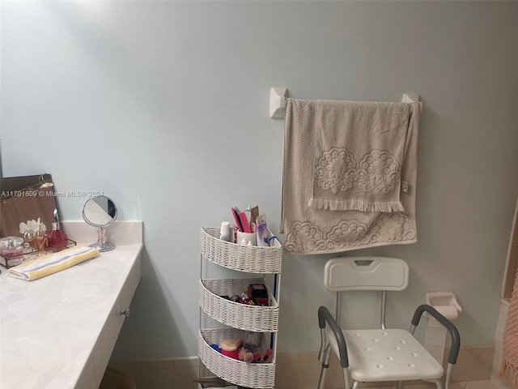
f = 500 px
Operator: Is the beige towel on rack located at column 337, row 222's width under 30 centimetres? Answer yes or no.
Robot: no
Operator: Which is bigger in real life, the rolled towel on counter located at column 53, row 262 or the mirror stand located at column 100, row 219?
Robot: rolled towel on counter
Operator: What is the longest dimension of the towel rack located at column 282, row 93 (centimetres)?
Robot: 64
Operator: Tell me the width of the mirror stand located at column 100, row 219 in the real world. Report lengths in centimetres.
Robot: 14
Operator: Need depth of the wicker basket located at column 240, row 254 from the camera. Report lengths in centimetres.
Robot: 196
Operator: What's the biggest dimension of the wicker basket located at column 240, row 254 (centimetres)?
Robot: 33
